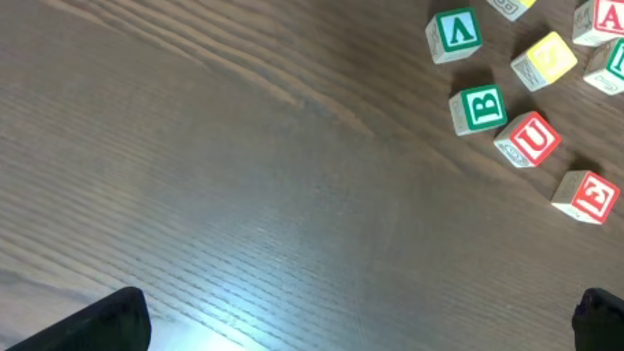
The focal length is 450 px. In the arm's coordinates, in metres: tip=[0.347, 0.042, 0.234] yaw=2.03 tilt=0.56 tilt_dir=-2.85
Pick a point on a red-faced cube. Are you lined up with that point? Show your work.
Red-faced cube: at (527, 141)
Where the gripper would land: (321, 231)
Error right in the image ~ 0.147 m
Error up in the image ~ 0.068 m
Image right, in the arm's axes = (cos(yaw), sin(yaw)) = (cos(2.03), sin(2.03)) = (-0.443, 0.896)
Image up, in the arm's axes = (-sin(yaw), cos(yaw)) = (-0.896, -0.443)
Move = error right * image right + error up * image up = 0.147 * (-0.443, 0.896) + 0.068 * (-0.896, -0.443) = (-0.126, 0.102) m
Target = tip + move = (0.347, 0.042) + (-0.126, 0.102) = (0.221, 0.144) m
Length of the move = sqrt((-0.126)**2 + 0.102**2) = 0.162 m
Lined up (within 0.02 m)? 0.162 >= 0.02, so no
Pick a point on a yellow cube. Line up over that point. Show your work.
Yellow cube: at (549, 59)
Where the gripper would land: (321, 231)
Error right in the image ~ 0.164 m
Error up in the image ~ 0.130 m
Image right, in the arm's axes = (cos(yaw), sin(yaw)) = (cos(2.03), sin(2.03)) = (-0.443, 0.896)
Image up, in the arm's axes = (-sin(yaw), cos(yaw)) = (-0.896, -0.443)
Move = error right * image right + error up * image up = 0.164 * (-0.443, 0.896) + 0.130 * (-0.896, -0.443) = (-0.189, 0.089) m
Target = tip + move = (0.347, 0.042) + (-0.189, 0.089) = (0.158, 0.131) m
Length of the move = sqrt((-0.189)**2 + 0.089**2) = 0.209 m
Lined up to begin with (within 0.02 m)? 0.209 >= 0.02, so no
